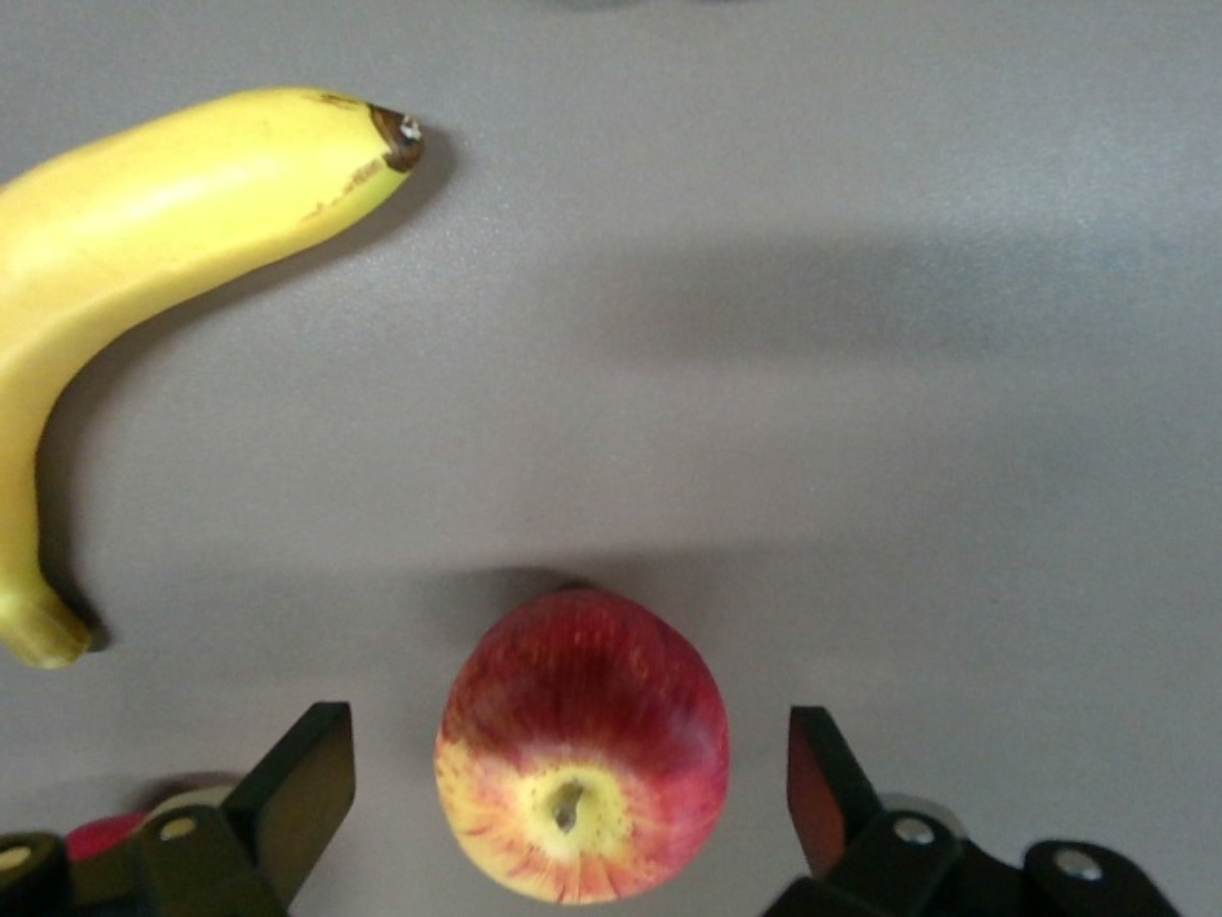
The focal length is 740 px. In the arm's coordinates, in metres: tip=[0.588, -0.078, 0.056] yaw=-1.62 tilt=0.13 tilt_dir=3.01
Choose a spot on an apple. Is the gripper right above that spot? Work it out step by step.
Apple: pixel (583, 740)
Where the gripper would land: (571, 744)
Gap right in the image ~ 0.003 m
Gap up in the image ~ 0.001 m
Image right, in the arm's axes = (cos(yaw), sin(yaw)) = (cos(-1.62), sin(-1.62)) = (-0.049, -0.999)
Image up, in the arm's axes = (-sin(yaw), cos(yaw)) = (0.999, -0.049)
Move = gap right * image right + gap up * image up = 0.003 * (-0.049, -0.999) + 0.001 * (0.999, -0.049) = (0.001, -0.003) m
Goal = tip + move = (0.588, -0.078) + (0.001, -0.003) = (0.589, -0.081) m
Distance to move = sqrt(0.001**2 + (-0.003)**2) = 0.003 m
Lined up (within 0.02 m)? 0.003 < 0.02, so yes
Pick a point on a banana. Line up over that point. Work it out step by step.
Banana: pixel (144, 249)
Where the gripper would land: (571, 744)
Gap right in the image ~ -0.096 m
Gap up in the image ~ 0.110 m
Image right, in the arm's axes = (cos(yaw), sin(yaw)) = (cos(-1.62), sin(-1.62)) = (-0.049, -0.999)
Image up, in the arm's axes = (-sin(yaw), cos(yaw)) = (0.999, -0.049)
Move = gap right * image right + gap up * image up = -0.096 * (-0.049, -0.999) + 0.110 * (0.999, -0.049) = (0.115, 0.091) m
Goal = tip + move = (0.588, -0.078) + (0.115, 0.091) = (0.703, 0.013) m
Distance to move = sqrt(0.115**2 + 0.091**2) = 0.147 m
Lined up already (within 0.02 m)? 0.147 >= 0.02, so no
